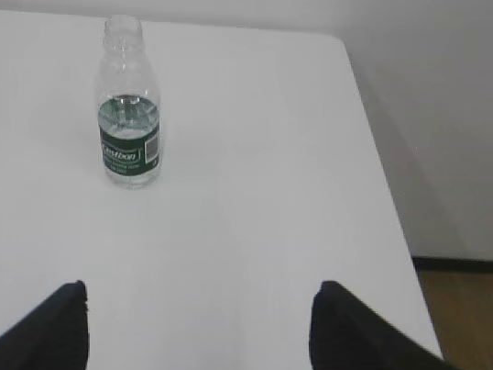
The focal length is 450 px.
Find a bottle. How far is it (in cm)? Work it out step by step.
Pixel: (127, 89)
Opposite edges: (96, 103), (159, 100)
Span in pixels = √((159 − 96)² + (103 − 100)²) = 63 px
Physical span ≈ 5.3 cm
Distance from the camera = focal length × physical span / span in pixels = 450 × 5.3 / 63 = 37.9 cm
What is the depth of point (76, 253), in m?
0.41
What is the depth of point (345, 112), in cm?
54.9
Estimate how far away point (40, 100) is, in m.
0.52
